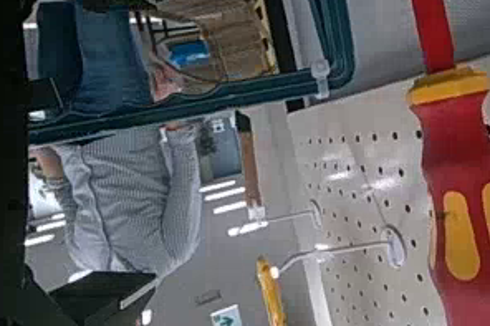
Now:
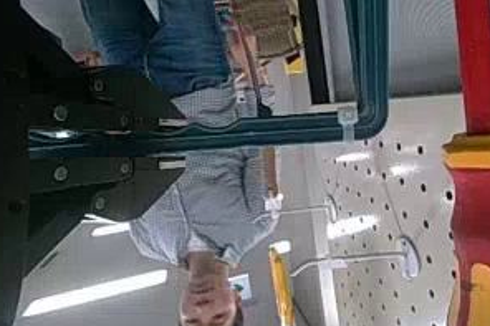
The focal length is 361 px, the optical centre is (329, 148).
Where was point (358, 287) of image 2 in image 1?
[349, 289]
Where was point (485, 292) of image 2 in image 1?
[458, 217]
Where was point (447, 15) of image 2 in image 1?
[408, 8]
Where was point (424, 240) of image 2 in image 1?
[407, 225]
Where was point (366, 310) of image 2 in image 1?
[359, 311]
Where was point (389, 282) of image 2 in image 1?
[378, 276]
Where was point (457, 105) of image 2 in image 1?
hidden
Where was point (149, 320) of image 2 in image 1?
out of view
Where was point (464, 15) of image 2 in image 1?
out of view
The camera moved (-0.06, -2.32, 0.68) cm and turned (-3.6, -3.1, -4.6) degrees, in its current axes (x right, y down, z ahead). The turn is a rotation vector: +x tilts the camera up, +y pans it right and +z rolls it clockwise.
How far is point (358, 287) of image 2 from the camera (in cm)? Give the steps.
In image 1: (349, 289)
Lens distortion: small
Without the rotation = (349, 289) rotated by (3.6, 3.1, 4.6) degrees = (358, 266)
Disparity in y = 266 − 287 = -21 px
Pixels from centre = 266 − 148 = 118 px
Depth = (focal length × move down − pixels from centre × move ahead) ÷ disparity = (361 × (-2.32) − 118 × 0.68) ÷ (-21) = (-837.52 − 80.24) ÷ (-21) = -917.76 ÷ (-21) = 43.7 cm
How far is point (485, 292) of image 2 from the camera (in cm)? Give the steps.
In image 1: (458, 217)
Lens distortion: small
Without the rotation = (458, 217) rotated by (3.6, 3.1, 4.6) degrees = (474, 206)
Disparity in y = 206 − 292 = -86 px
Pixels from centre = 206 − 148 = 58 px
Depth = (focal length × move down − pixels from centre × move ahead) ÷ disparity = (361 × (-2.32) − 58 × 0.68) ÷ (-86) = (-837.52 − 39.44) ÷ (-86) = -876.96 ÷ (-86) = 10.2 cm
